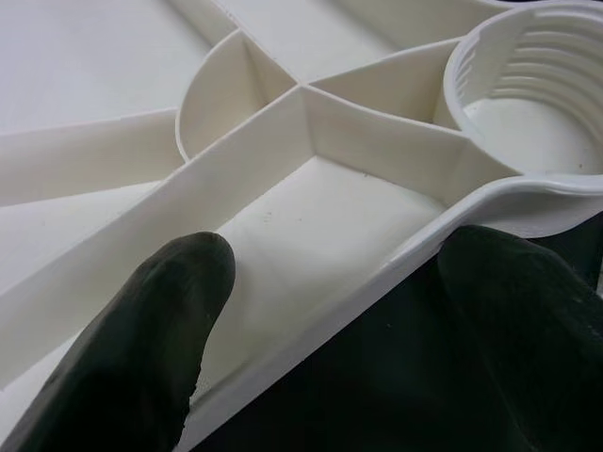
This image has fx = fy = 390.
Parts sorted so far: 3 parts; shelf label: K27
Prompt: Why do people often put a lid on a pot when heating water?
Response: A lid keeps heat and steam in, so the water boils sooner.

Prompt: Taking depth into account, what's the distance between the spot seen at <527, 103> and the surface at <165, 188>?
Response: 11.0 cm

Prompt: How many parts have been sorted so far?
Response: 3 parts

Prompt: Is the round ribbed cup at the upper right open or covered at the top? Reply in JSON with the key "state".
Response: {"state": "open"}

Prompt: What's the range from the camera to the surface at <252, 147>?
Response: 10.9 cm

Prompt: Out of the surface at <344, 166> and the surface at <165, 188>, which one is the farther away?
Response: The surface at <344, 166>

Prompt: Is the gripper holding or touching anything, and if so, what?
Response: The dark gripper fingers are on either side of a thin wall of the white plastic part, but it isn't clear whether they are gripping it.

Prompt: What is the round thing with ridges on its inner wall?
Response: It is a hollow white plastic cylinder, like a threaded socket, that is part of the larger white piece.

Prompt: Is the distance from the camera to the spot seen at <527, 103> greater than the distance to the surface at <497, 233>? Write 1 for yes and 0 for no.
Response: 1

